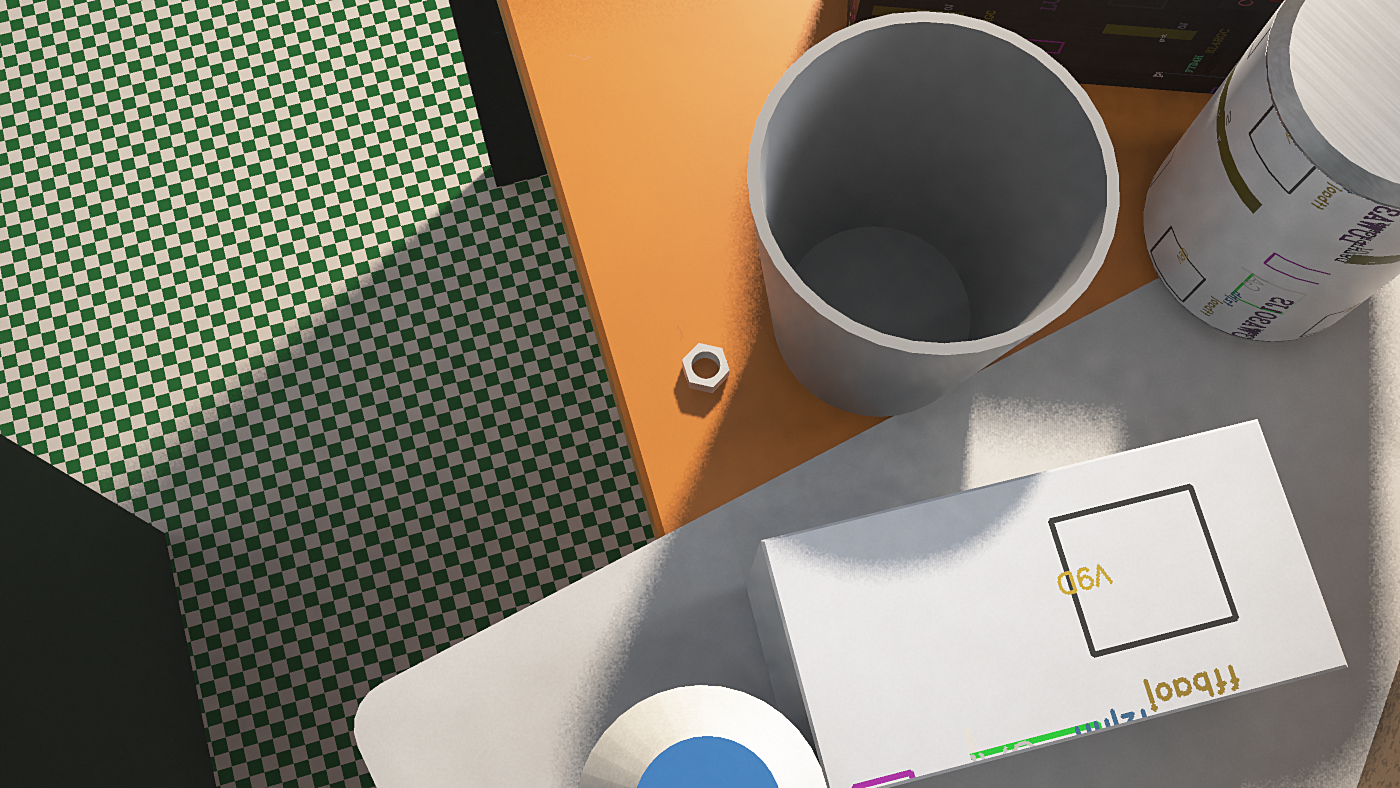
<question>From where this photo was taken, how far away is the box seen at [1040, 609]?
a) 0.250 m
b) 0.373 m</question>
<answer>b</answer>
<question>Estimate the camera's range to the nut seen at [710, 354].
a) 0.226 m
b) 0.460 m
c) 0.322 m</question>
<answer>b</answer>
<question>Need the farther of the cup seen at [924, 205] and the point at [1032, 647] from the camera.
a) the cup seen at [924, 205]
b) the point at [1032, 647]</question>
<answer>a</answer>
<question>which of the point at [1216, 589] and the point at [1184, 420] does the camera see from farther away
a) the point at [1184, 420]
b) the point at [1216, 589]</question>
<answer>a</answer>
